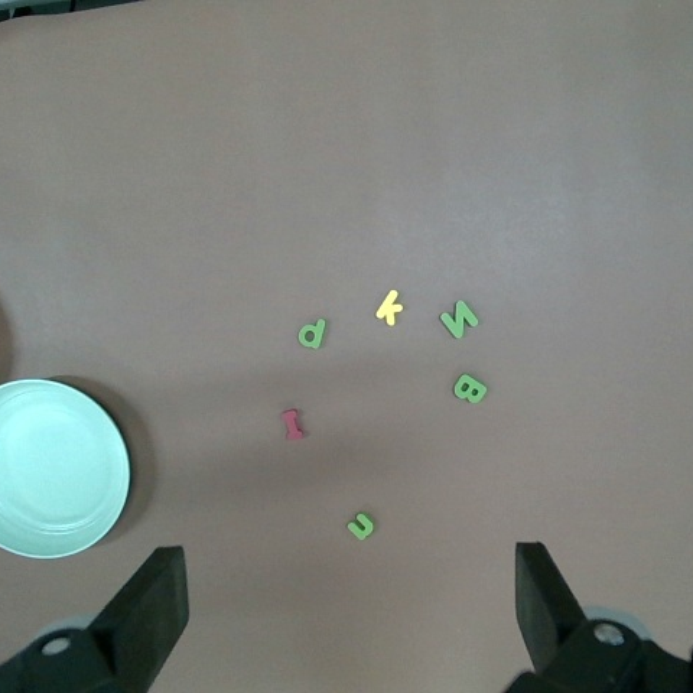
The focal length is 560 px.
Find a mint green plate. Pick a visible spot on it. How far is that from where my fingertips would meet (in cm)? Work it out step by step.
Where the fingertips would meet: pixel (351, 552), depth ≈ 16.4 cm
Mint green plate: pixel (36, 451), depth ≈ 61.9 cm
Forward = object depth - fingertip depth = 61.9 - 16.4 = 45.5 cm
Right of the fingertips ≈ -38.2 cm
Down from the fingertips ≈ 5.5 cm
Distance = sqrt(forward^2 + right^2 + down^2) = sqrt(45.5^2 + (-38.2)^2 + 5.5^2) = 59.7 cm
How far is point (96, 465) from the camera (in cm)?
61.7
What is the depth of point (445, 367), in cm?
59.7
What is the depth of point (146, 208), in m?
0.59
